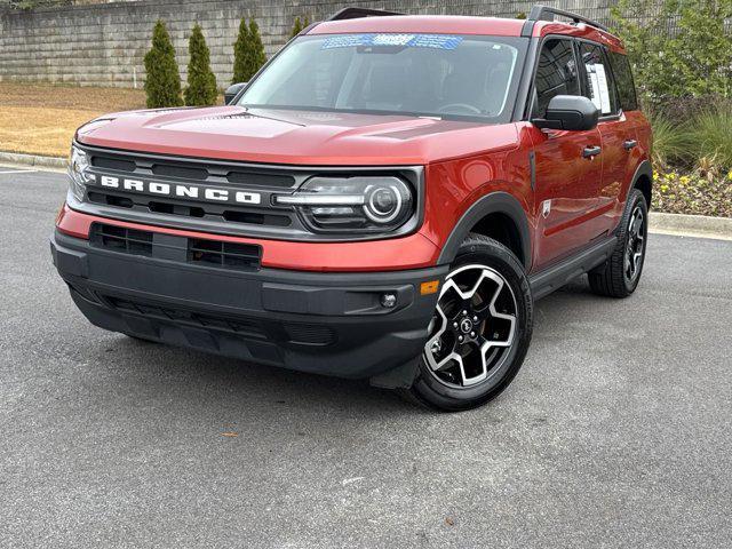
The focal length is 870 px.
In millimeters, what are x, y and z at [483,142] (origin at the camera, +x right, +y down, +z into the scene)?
(535, -603, 3979)

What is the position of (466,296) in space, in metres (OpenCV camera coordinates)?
(0.45, 0.10, 3.95)

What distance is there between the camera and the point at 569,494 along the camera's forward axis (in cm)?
326

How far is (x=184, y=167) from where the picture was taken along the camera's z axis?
3.57 m

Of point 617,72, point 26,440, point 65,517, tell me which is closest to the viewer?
point 65,517

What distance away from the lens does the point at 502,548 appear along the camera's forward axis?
2869 millimetres

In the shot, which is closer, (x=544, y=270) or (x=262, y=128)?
(x=262, y=128)

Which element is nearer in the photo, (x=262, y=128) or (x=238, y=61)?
(x=262, y=128)

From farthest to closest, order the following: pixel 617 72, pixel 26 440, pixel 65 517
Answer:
pixel 617 72
pixel 26 440
pixel 65 517

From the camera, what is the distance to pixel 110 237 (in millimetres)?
3764

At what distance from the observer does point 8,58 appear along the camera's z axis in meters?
33.5

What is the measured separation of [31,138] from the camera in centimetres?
1716

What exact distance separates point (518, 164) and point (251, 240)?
4.92 ft

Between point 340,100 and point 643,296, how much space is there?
3.08 metres

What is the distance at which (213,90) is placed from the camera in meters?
22.0

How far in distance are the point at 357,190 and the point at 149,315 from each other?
1.08m

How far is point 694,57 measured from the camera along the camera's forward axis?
13.3 m

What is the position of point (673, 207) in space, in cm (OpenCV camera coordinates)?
(365, -79, 1034)

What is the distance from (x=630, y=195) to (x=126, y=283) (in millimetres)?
4006

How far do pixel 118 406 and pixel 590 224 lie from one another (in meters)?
3.02

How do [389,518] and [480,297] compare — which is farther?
[480,297]

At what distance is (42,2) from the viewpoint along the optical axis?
37094 millimetres

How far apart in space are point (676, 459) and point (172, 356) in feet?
8.50
